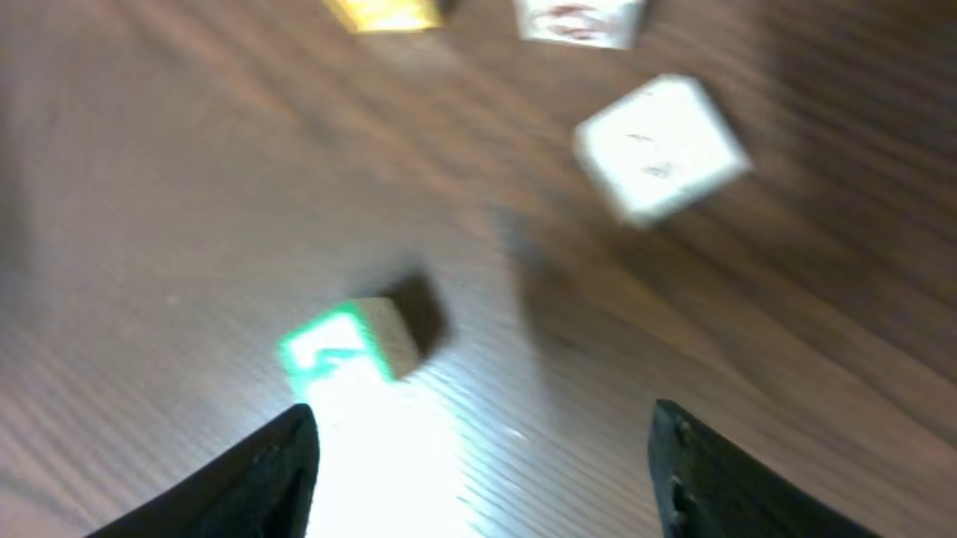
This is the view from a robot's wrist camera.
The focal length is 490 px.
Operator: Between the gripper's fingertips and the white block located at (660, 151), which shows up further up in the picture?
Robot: The white block located at (660, 151).
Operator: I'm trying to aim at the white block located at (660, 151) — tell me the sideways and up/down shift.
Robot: Right: 51 millimetres, up: 45 millimetres.
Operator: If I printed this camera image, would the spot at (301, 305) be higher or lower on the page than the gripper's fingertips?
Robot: Higher.
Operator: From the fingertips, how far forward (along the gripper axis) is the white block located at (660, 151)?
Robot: 62 millimetres.
